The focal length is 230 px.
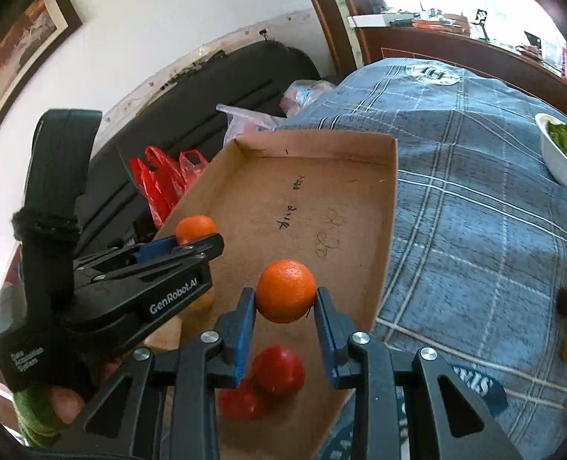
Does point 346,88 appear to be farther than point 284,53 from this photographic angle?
No

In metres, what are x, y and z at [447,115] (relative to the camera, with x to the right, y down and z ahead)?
(0.210, -0.149, 0.212)

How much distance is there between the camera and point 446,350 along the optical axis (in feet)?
0.356

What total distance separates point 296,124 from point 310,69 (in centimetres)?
99.7

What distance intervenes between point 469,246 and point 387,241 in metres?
0.081

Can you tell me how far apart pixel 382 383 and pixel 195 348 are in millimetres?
60

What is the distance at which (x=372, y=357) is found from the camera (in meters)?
0.061

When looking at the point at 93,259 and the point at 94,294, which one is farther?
the point at 93,259

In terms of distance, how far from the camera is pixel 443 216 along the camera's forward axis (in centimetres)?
16.7

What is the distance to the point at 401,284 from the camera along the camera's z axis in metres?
0.150

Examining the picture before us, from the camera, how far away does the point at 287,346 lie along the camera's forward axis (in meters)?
0.148

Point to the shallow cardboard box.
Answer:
(387, 230)

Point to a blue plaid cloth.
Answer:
[472, 200]

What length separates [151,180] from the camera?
0.793m

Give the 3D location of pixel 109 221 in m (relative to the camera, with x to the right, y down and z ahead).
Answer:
(-0.825, -0.048, 0.860)

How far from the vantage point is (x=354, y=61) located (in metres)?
1.042

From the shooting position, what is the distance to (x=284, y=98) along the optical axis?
84.3 cm

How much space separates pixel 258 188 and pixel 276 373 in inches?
7.67

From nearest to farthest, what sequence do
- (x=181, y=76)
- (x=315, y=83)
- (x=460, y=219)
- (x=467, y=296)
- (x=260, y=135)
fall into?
(x=467, y=296)
(x=460, y=219)
(x=260, y=135)
(x=315, y=83)
(x=181, y=76)
